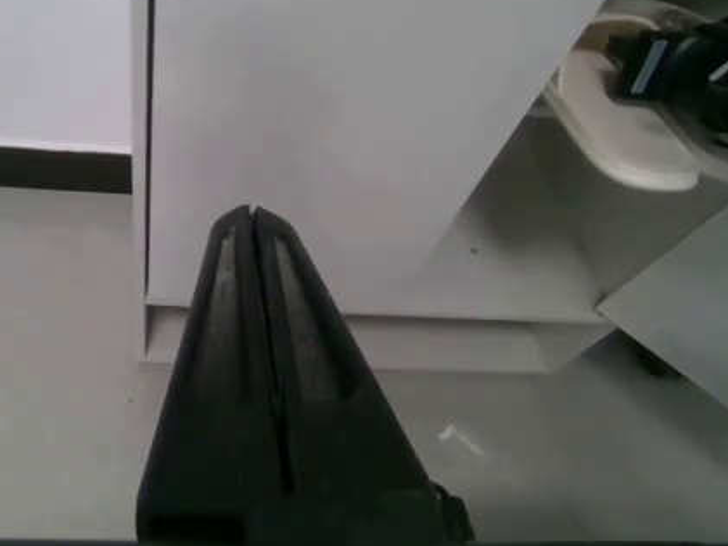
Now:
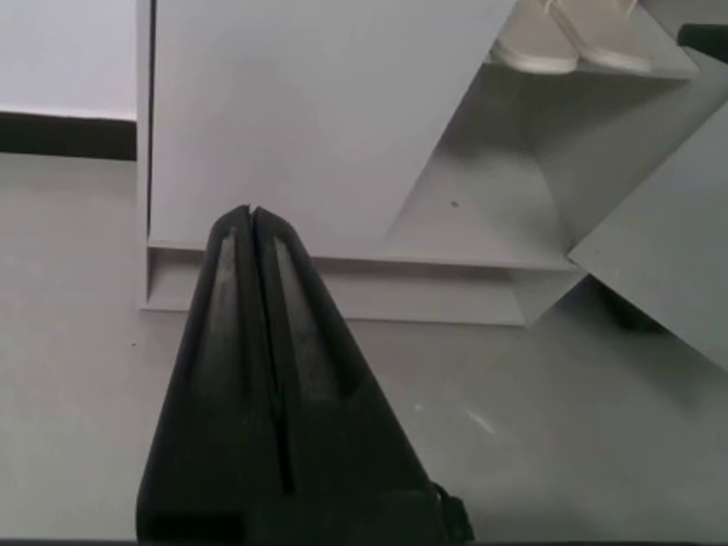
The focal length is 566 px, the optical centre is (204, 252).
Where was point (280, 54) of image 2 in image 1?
[292, 117]
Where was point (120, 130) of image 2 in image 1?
[116, 164]
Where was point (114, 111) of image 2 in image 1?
[110, 145]
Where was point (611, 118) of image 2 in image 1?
hidden
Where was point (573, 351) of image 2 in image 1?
[598, 403]
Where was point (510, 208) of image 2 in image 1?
[535, 256]
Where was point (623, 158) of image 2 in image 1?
[662, 210]
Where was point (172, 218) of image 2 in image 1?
[170, 278]
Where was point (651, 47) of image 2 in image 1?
hidden
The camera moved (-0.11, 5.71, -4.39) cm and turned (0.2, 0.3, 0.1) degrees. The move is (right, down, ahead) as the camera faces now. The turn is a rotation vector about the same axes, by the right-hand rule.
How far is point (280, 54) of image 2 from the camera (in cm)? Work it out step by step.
In image 1: (292, 117)
Lens distortion: small
Without the rotation = (292, 117) rotated by (-0.2, -0.3, -0.1) degrees = (289, 119)
Shift in y = 119 - 54 = 65 px
Pixels from centre = 119 - 252 = -133 px
Depth = (focal length * move down - pixels from centre * move ahead) / shift = (566 * 5.71 - (-133) * (-4.39)) / 65 = (3231.86 - 583.87) / 65 = 2647.99 / 65 = 40.7 cm
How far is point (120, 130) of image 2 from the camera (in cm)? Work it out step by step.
In image 1: (116, 164)
Lens distortion: small
Without the rotation = (116, 164) rotated by (-0.2, -0.3, -0.1) degrees = (113, 166)
Shift in y = 166 - 130 = 36 px
Pixels from centre = 166 - 252 = -86 px
Depth = (focal length * move down - pixels from centre * move ahead) / shift = (566 * 5.71 - (-86) * (-4.39)) / 36 = (3231.86 - 377.54) / 36 = 2854.32 / 36 = 79.3 cm
